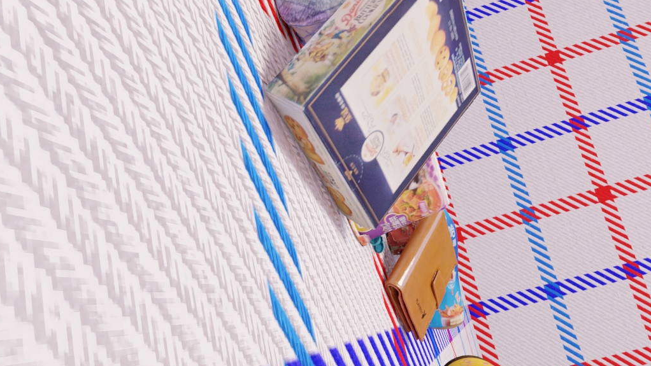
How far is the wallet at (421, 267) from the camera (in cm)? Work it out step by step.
Opposite edges: (446, 216), (398, 316)
True span: about 13.5 cm
Span in pixels = sqrt((446 - 398)^2 + (316 - 216)^2) = 111 px
Focal length: about 580 px
Distance from the camera = focal length * true span / span in pixels = 580 * 13.5 / 111 = 70.5 cm
